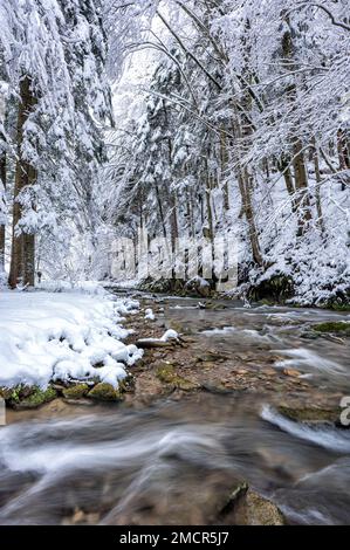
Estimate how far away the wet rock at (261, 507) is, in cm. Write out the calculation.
Edges: (235, 518), (283, 518)
True size ≈ 26.4 cm
Size in pixels = 283 - 235 = 48 px
Focal length ≈ 330 px
Depth = focal length × true size / size in pixels = 330 × 26.4 / 48 = 181.5 cm
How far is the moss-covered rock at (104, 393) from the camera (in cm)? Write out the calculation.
Edges: (87, 393), (121, 397)
True size ≈ 36.9 cm
Size in pixels = √((121 - 87)² + (397 - 393)²) = 34 px
Depth = focal length × true size / size in pixels = 330 × 36.9 / 34 = 358.1 cm
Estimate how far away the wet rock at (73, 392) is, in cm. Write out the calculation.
Edges: (61, 392), (88, 390)
True size ≈ 28.9 cm
Size in pixels = √((88 - 61)² + (392 - 390)²) = 27 px
Depth = focal length × true size / size in pixels = 330 × 28.9 / 27 = 353.2 cm
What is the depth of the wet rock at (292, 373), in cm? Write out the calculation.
Edges: (283, 370), (300, 375)
True size ≈ 23.8 cm
Size in pixels = √((300 - 283)² + (375 - 370)²) = 18 px
Depth = focal length × true size / size in pixels = 330 × 23.8 / 18 = 436.3 cm
